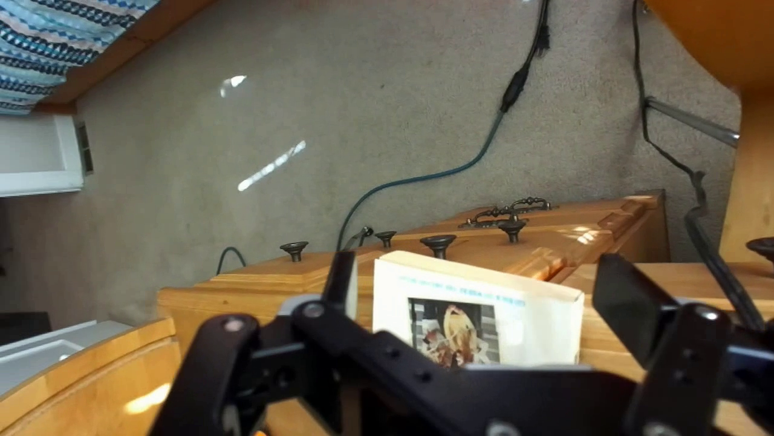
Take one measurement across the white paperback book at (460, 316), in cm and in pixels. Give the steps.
Physical size ≈ 10.5 cm
Endpoints: (373, 298), (579, 342)
Size in the image = √((579 - 373)² + (342 - 298)²) = 211 px
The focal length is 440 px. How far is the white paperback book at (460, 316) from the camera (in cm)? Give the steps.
Depth = focal length · physical size / size in the image = 440 · 10.5 / 211 = 21.9 cm
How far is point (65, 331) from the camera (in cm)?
290.1
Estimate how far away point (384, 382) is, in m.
0.083
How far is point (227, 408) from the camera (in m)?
0.082
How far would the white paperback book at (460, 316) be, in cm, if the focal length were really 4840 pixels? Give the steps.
Depth = focal length · physical size / size in the image = 4840 · 10.5 / 211 = 240.9 cm
